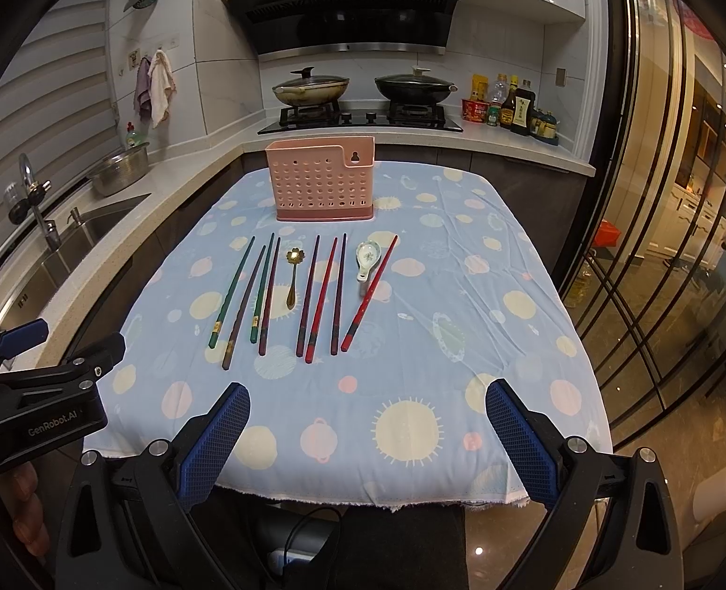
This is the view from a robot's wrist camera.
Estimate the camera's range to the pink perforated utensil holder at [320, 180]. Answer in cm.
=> ~47.3 cm
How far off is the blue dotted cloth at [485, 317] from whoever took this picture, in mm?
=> ~353 mm
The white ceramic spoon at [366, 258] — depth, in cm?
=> ~43.6 cm
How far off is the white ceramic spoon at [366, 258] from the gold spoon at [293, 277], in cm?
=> ~11.2 cm
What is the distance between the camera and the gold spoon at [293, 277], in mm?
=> ~411 mm
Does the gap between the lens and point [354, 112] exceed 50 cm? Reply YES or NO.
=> YES
